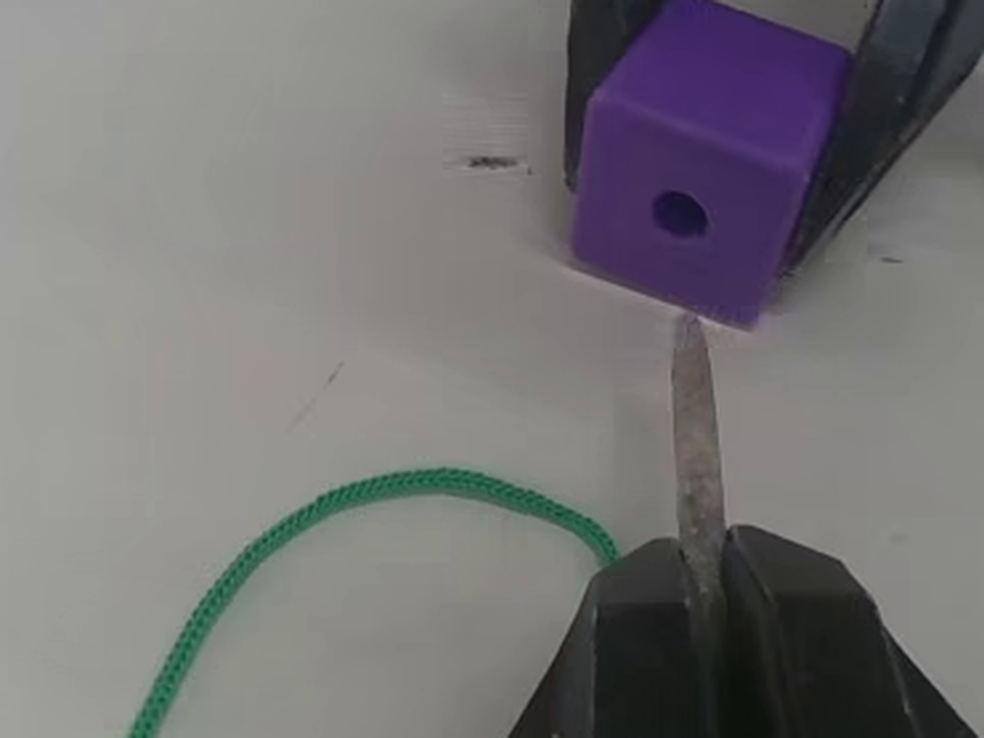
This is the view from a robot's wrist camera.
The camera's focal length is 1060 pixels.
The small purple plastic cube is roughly 32 mm across.
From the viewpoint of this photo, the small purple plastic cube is 143 mm away.
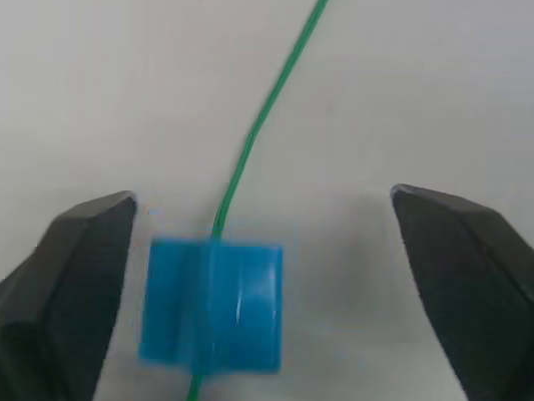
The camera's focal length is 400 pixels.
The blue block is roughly 32 mm across.
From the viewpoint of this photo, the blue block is 88 mm away.
